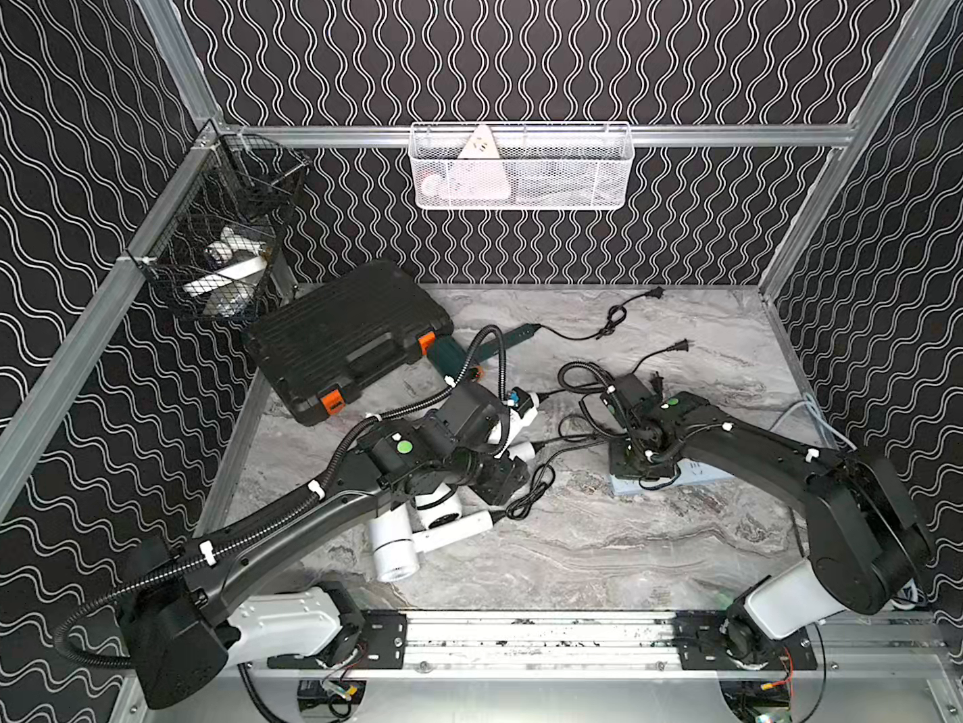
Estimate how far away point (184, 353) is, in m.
0.860
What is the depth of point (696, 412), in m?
0.634
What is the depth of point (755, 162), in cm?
102.0
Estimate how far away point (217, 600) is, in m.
0.408
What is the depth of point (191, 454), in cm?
89.6
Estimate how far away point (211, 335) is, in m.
0.959
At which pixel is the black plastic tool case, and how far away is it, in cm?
(319, 347), 102.4 cm
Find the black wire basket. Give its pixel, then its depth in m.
(211, 254), 0.854 m
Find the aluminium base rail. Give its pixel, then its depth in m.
(449, 644), 0.768 m
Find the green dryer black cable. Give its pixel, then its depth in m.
(616, 314), 1.174 m
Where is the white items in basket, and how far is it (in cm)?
(239, 263), 77.7 cm
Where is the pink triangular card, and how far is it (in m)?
(479, 172), 0.874 m
